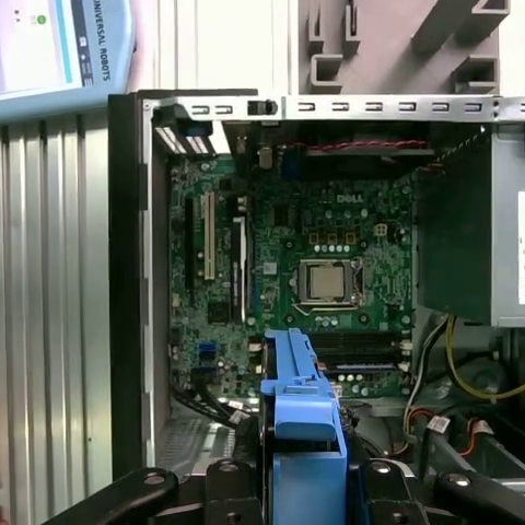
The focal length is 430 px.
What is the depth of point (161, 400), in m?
0.398
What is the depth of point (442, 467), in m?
0.355
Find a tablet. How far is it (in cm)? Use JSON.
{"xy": [3, 60], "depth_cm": 42.0}
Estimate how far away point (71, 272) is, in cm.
45.2
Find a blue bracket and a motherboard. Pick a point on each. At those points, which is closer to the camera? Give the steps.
Blue bracket: pixel (310, 480), depth: about 12.1 cm
Motherboard: pixel (273, 251), depth: about 43.5 cm
Compare the depths: 12.1 < 43.5
Answer: blue bracket
